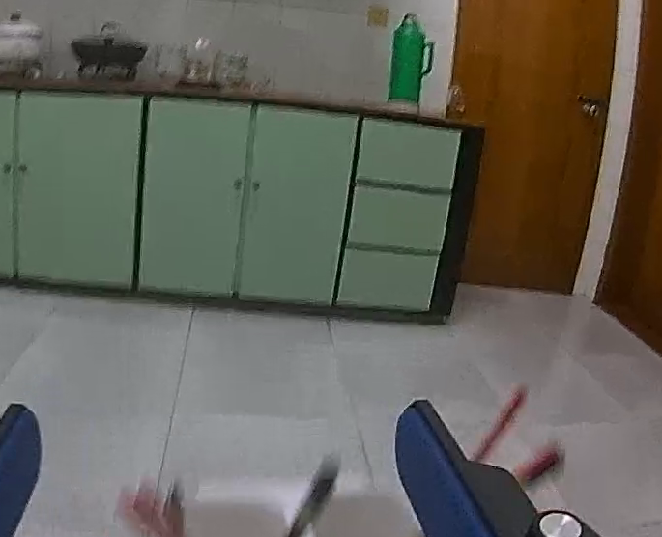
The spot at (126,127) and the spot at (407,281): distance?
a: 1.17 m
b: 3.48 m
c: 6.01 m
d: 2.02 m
a
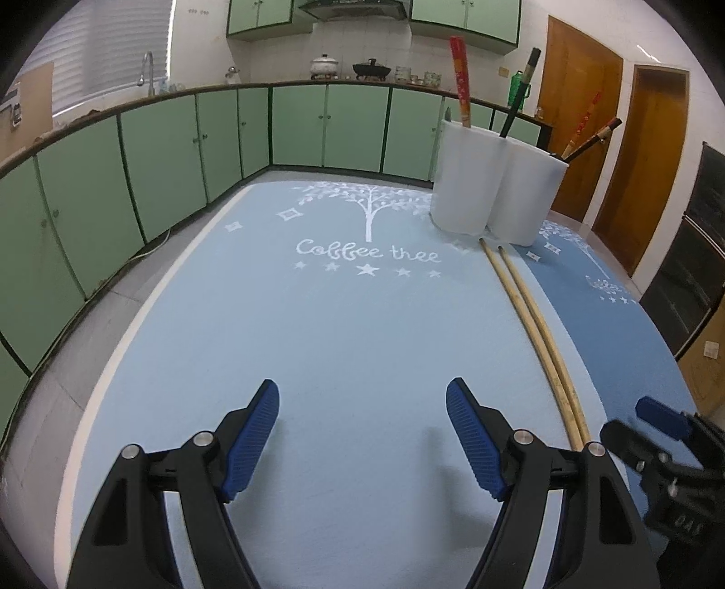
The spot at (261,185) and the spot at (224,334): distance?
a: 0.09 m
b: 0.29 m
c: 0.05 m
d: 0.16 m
b
